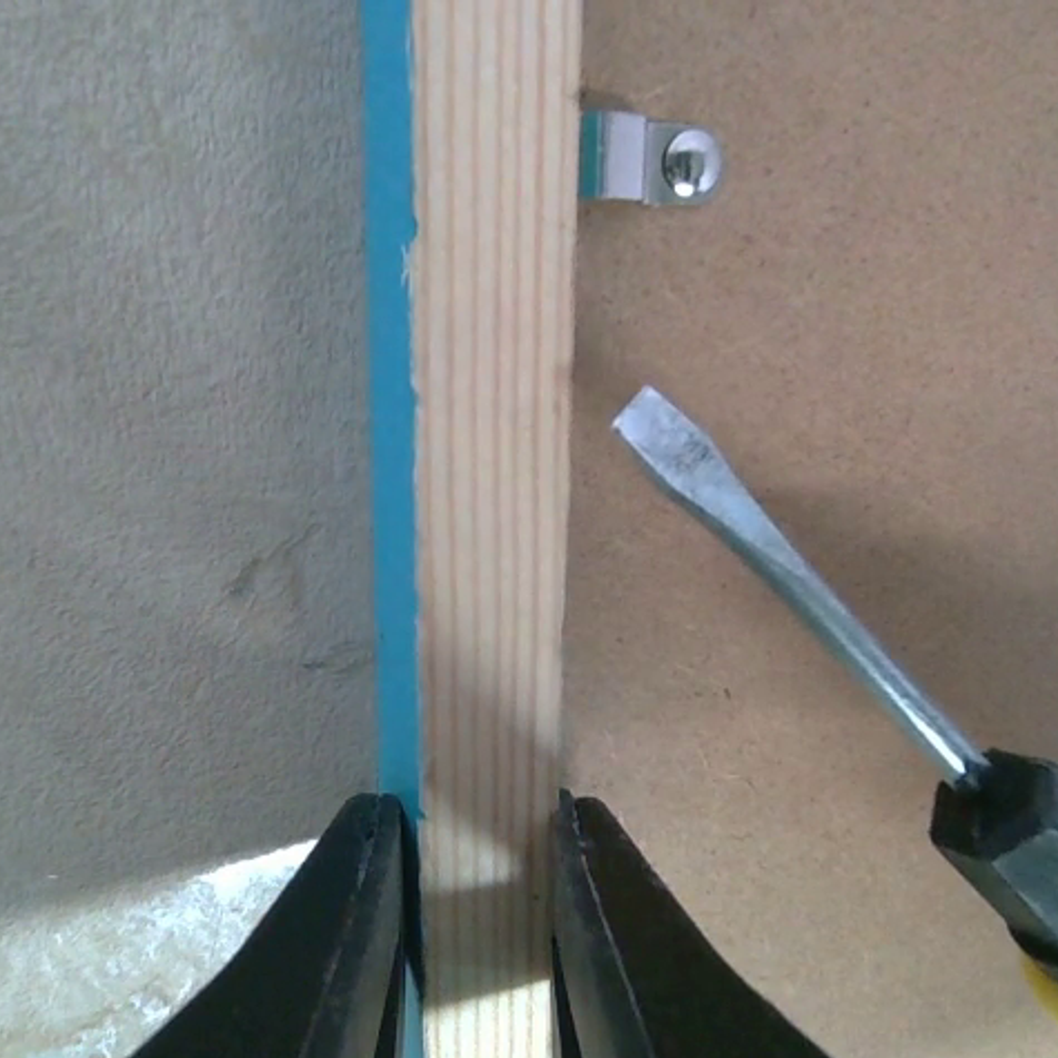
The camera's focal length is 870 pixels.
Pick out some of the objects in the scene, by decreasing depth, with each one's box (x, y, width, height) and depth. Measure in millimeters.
1. silver screw: [662, 129, 60, 71], 88 mm
2. small metal clip: [579, 109, 145, 96], 86 mm

